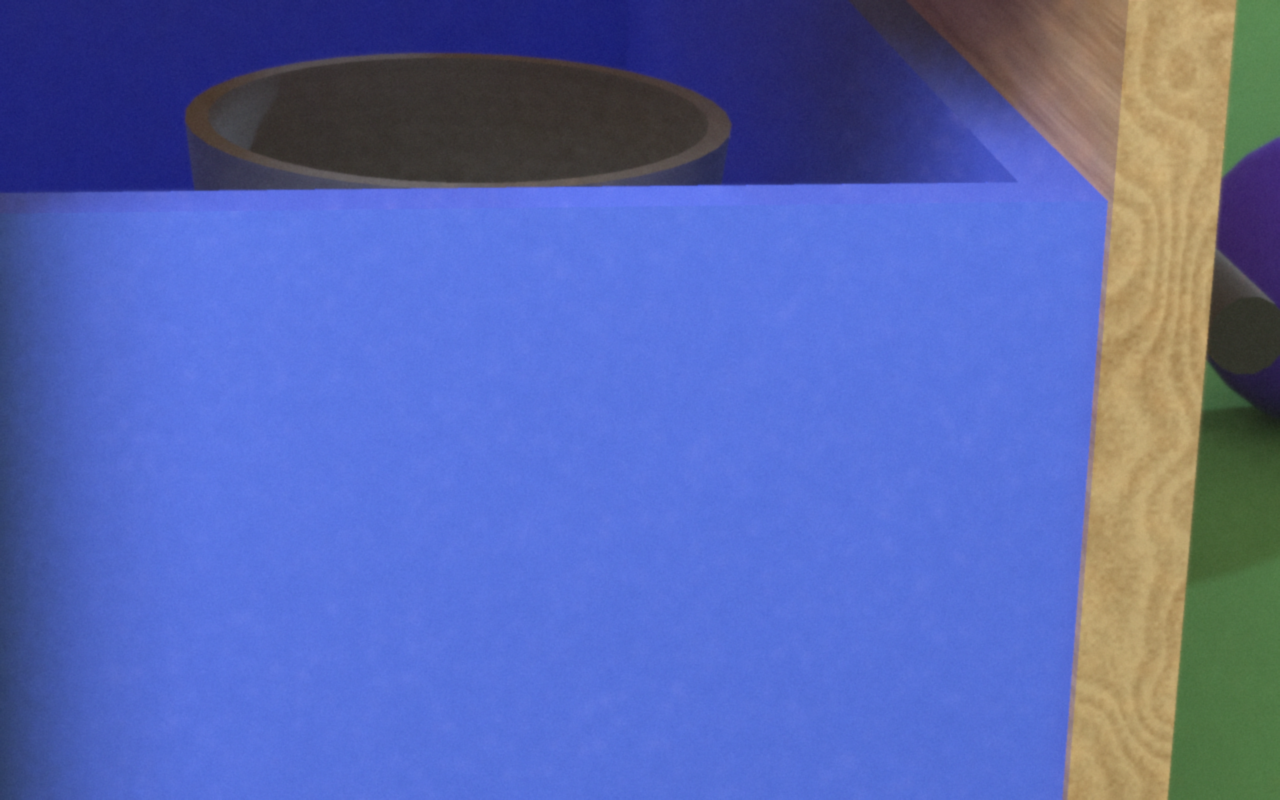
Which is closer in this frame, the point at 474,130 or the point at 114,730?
the point at 114,730

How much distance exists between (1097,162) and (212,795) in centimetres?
12.1

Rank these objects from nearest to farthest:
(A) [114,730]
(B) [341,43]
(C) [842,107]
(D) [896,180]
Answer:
(A) [114,730], (D) [896,180], (C) [842,107], (B) [341,43]

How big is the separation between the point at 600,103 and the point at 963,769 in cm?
12.6

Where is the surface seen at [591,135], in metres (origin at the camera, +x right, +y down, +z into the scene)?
(-0.007, -0.037, 0.504)

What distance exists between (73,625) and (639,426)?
65 millimetres

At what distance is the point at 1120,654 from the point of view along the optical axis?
414 mm

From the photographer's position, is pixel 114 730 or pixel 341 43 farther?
pixel 341 43

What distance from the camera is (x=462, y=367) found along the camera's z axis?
393mm

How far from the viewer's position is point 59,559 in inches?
15.46

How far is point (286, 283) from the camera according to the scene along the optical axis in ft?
1.268

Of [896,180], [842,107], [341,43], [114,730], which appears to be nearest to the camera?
[114,730]

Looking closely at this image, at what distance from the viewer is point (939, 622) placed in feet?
1.349

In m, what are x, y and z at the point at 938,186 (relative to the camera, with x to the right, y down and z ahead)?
(0.033, -0.024, 0.401)

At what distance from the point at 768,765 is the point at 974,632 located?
0.028 metres

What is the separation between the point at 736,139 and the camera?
1.882ft

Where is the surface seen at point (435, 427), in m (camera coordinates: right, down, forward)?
(-0.022, 0.003, 0.394)

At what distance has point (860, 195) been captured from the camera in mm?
397

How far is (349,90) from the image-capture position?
50.3cm

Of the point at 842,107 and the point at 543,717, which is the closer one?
the point at 543,717

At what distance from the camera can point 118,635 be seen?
397 millimetres

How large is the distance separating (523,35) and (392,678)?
294 millimetres

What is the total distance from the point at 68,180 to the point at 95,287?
0.975 ft
